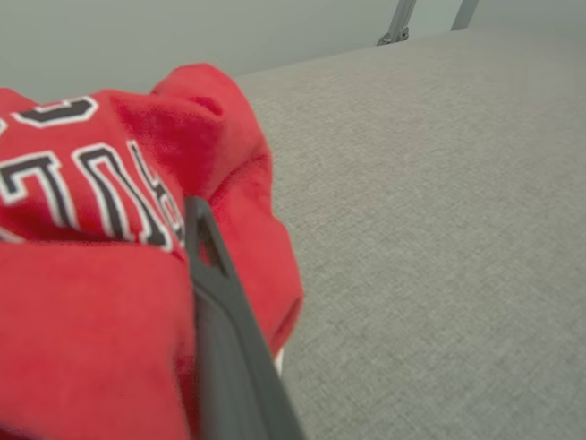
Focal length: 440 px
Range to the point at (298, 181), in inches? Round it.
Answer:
It's 12 in away.
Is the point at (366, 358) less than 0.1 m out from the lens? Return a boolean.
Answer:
false
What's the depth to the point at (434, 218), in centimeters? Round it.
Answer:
The depth is 30 cm.
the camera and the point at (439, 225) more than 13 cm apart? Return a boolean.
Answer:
true
